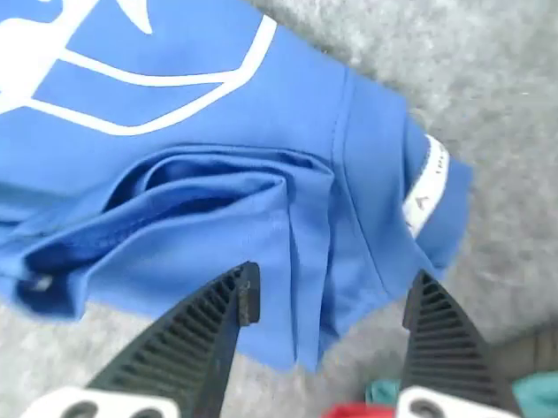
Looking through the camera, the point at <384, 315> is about 19.6 cm away.
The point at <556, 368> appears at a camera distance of 18.6 cm.
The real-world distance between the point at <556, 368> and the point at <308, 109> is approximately 16.5 cm.
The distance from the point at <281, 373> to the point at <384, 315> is 5.9 cm.
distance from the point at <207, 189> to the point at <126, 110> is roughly 4.4 cm
